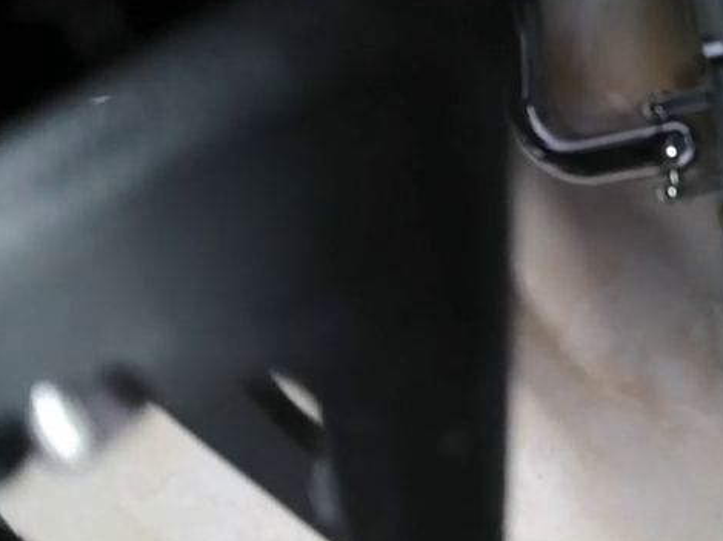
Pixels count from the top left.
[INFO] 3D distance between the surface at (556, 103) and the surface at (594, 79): 0.4 inches.
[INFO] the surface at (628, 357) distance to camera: 6.3 inches.
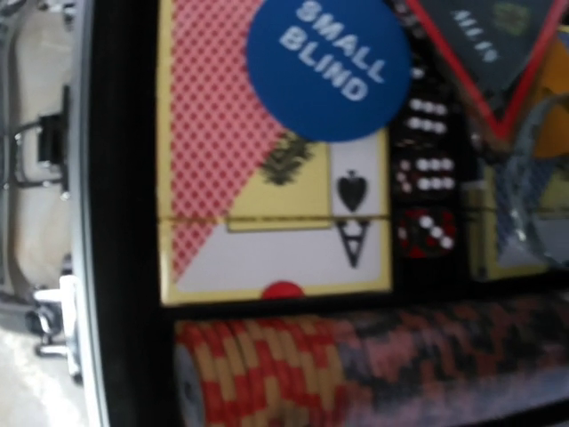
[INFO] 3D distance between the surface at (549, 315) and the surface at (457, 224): 1.6 inches.
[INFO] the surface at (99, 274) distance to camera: 4.2 inches.
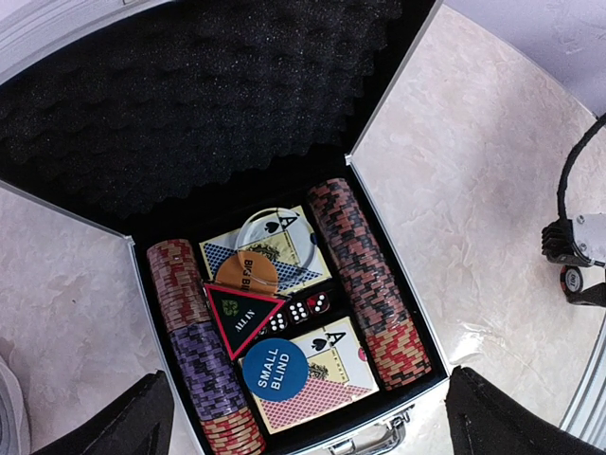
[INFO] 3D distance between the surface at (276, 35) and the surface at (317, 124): 4.4 inches.
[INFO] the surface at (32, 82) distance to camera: 3.2 inches.
